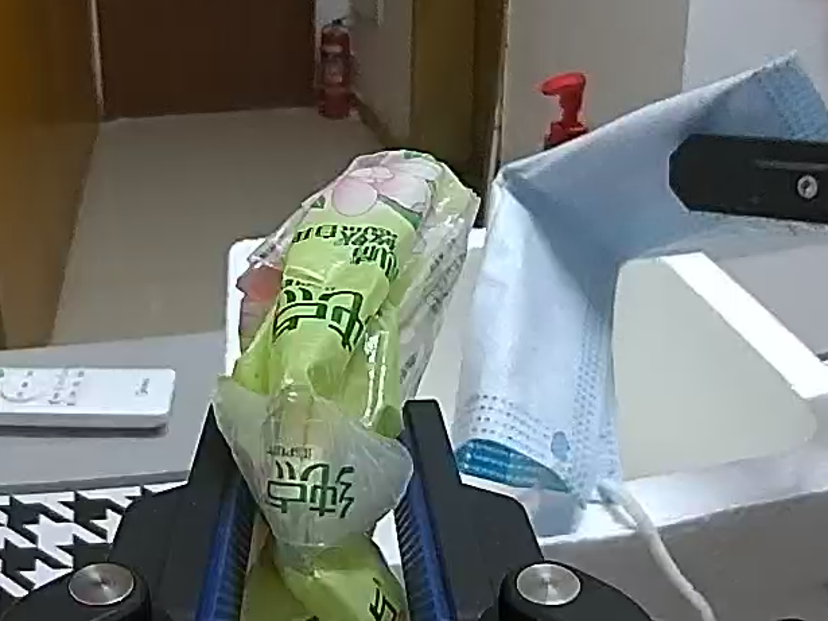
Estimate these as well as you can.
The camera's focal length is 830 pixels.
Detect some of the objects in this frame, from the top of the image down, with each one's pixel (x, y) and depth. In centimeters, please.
- red fire extinguisher: [567, 90], 40.7 cm
- red fire extinguisher: [335, 99], 382.4 cm

